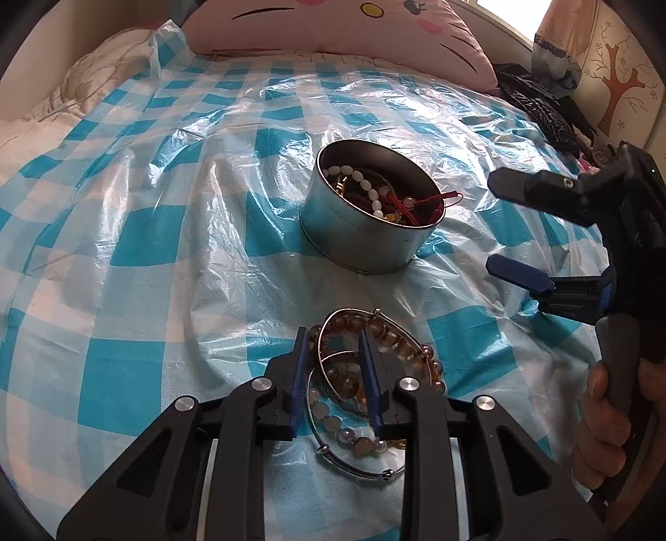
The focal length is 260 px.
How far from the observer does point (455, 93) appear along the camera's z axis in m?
0.562

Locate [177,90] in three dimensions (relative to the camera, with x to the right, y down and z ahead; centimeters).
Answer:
(-30.1, -35.6, 34.2)

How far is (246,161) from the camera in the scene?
0.677ft

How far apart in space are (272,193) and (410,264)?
120 millimetres

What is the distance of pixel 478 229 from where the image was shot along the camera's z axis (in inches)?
8.40

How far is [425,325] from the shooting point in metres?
0.154

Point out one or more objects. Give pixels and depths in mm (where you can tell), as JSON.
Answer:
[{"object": "pink cat-face pillow", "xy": [333, 25]}, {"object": "round metal tin", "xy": [354, 237], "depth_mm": 153}]

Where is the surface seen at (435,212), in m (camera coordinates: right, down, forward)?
(0.077, -0.044, 0.175)

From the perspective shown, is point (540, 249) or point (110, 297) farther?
point (540, 249)

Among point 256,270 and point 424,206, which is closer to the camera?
point 256,270

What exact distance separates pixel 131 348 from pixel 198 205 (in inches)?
4.48

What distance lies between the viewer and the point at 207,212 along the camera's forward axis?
0.167 meters

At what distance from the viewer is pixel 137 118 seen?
257 millimetres

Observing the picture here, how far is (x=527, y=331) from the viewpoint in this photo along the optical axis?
0.163m

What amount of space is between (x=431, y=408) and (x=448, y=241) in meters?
0.171

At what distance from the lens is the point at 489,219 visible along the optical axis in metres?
0.220

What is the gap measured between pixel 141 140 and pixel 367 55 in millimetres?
721
